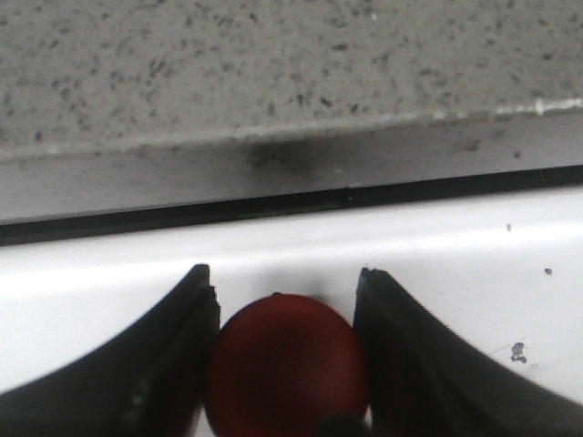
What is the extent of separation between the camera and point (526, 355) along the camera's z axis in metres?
0.172

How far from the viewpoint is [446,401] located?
2.78 inches

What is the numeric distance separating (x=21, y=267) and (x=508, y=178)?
0.206 m

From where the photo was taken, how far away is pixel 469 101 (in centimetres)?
10.0

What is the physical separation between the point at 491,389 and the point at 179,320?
57 millimetres

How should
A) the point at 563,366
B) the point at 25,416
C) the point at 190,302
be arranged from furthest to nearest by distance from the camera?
1. the point at 563,366
2. the point at 190,302
3. the point at 25,416

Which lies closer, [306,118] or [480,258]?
[306,118]

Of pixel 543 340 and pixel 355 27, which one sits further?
pixel 543 340

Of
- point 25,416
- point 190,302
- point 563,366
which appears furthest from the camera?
point 563,366

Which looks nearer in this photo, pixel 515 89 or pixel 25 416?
pixel 25 416

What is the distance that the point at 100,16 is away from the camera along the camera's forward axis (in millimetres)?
106

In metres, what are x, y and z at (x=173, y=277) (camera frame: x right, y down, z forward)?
(-0.048, 0.032, 0.182)

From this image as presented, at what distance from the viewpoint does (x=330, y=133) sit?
0.100m

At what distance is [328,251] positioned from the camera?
7.29 inches

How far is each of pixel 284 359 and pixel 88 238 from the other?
122 mm

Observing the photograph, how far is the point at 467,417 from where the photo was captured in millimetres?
66

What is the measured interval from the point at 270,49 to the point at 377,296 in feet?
0.205

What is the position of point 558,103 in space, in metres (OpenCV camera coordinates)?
(0.059, -0.021, 0.099)

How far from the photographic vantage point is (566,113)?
0.101 metres

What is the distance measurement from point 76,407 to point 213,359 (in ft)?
0.141

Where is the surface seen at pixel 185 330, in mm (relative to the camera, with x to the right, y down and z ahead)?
(-21, 26, 89)

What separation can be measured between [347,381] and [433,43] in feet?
0.258

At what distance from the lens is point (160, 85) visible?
10.1cm
